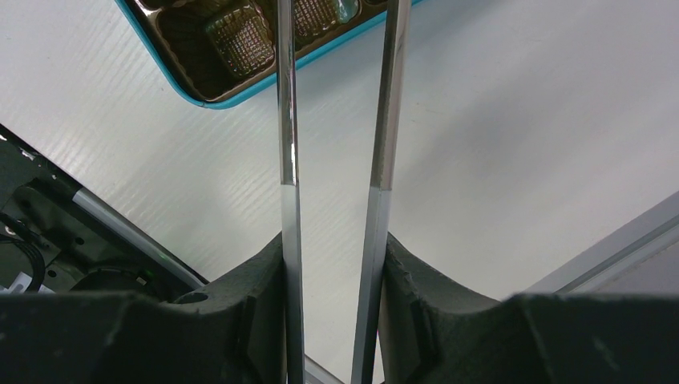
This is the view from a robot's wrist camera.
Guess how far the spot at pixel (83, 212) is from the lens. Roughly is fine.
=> about 0.24 m
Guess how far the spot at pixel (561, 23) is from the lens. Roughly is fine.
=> about 0.20 m
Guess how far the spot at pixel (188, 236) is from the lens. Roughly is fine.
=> about 0.25 m
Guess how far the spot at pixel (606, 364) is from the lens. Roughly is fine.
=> about 0.03 m
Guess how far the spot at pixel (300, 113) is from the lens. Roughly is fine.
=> about 0.22 m
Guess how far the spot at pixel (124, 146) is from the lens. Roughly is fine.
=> about 0.23 m
